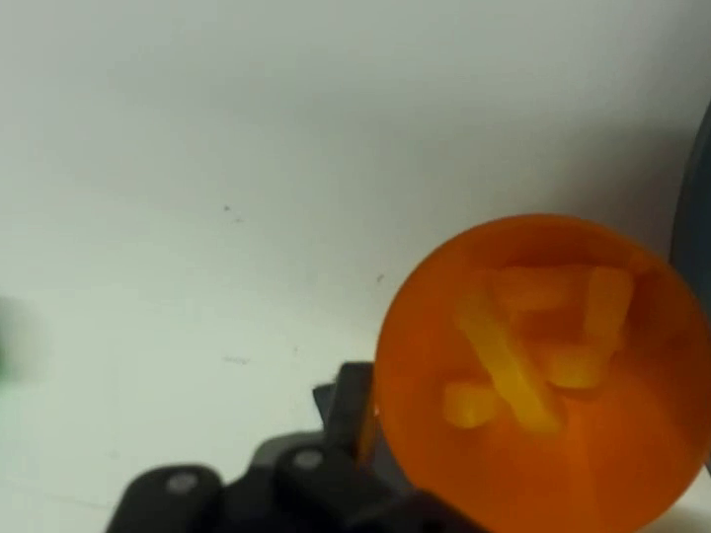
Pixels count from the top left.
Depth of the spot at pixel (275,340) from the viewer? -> 26.2 cm.
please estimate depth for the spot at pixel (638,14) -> 21.5 cm from the camera.
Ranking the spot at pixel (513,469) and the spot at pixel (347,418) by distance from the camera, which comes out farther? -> It would be the spot at pixel (513,469).
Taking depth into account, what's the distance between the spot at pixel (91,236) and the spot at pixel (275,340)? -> Somewhere around 7.9 cm.
